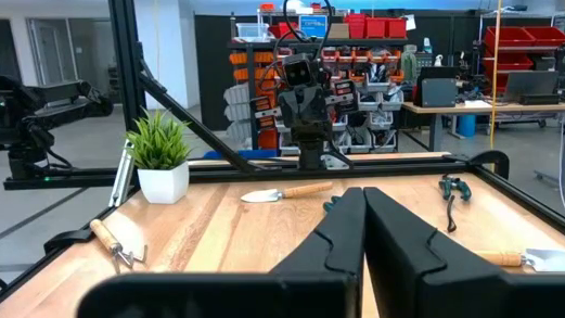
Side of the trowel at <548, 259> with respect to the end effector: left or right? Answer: right
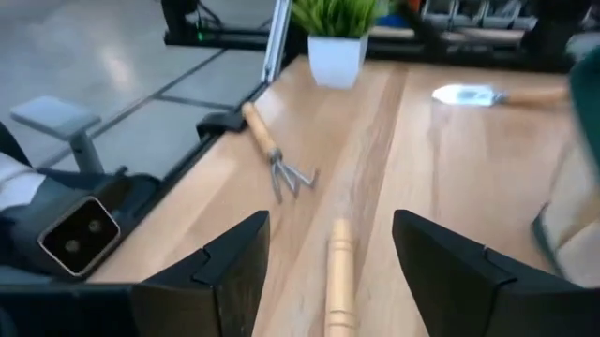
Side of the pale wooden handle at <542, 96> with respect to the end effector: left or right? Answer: right
